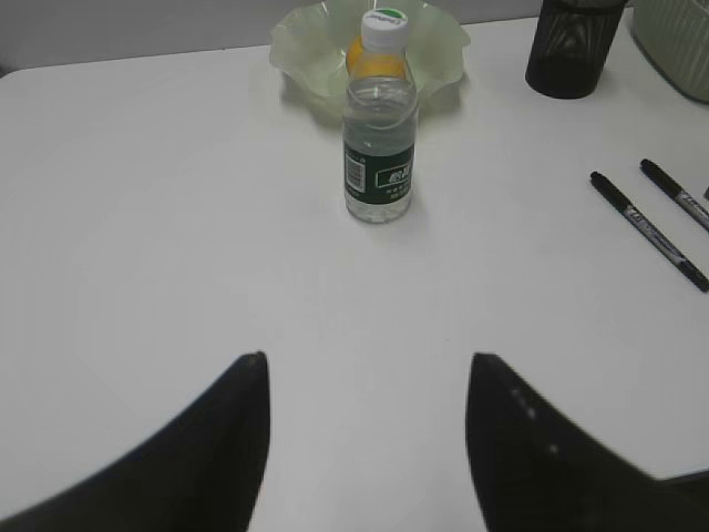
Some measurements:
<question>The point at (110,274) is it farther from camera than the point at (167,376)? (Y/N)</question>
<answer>Y</answer>
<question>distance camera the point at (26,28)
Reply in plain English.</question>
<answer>About 24.0 inches.</answer>
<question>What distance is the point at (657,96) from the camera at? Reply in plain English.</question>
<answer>23.5 inches.</answer>
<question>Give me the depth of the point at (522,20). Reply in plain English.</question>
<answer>Roughly 28.0 inches from the viewpoint.</answer>
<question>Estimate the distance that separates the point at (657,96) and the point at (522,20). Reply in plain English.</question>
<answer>It comes to 8.2 inches.</answer>
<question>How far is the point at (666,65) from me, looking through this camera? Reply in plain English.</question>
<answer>Roughly 24.2 inches from the viewpoint.</answer>
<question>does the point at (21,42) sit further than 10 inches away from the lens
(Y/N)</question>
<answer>Y</answer>
